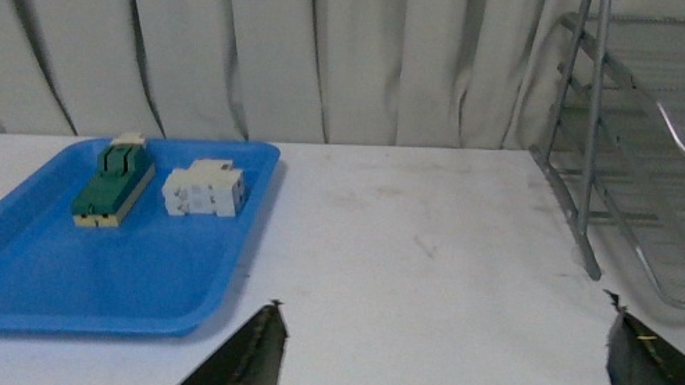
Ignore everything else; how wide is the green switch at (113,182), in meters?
About 0.051 meters across.
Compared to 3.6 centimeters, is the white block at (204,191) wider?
Yes
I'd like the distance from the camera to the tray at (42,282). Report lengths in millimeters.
That's 496 millimeters.
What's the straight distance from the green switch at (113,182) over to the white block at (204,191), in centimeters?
It's about 10.1 centimeters.
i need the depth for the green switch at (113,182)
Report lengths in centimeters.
It's about 58.1 centimeters away.
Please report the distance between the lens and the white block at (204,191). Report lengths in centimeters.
It's about 57.2 centimeters away.
